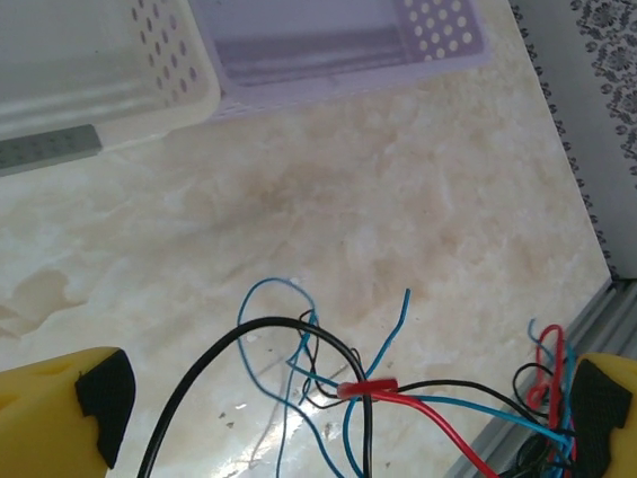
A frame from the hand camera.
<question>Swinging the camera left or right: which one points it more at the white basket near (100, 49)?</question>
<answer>left</answer>
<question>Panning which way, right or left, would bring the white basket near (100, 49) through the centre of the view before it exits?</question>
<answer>left</answer>
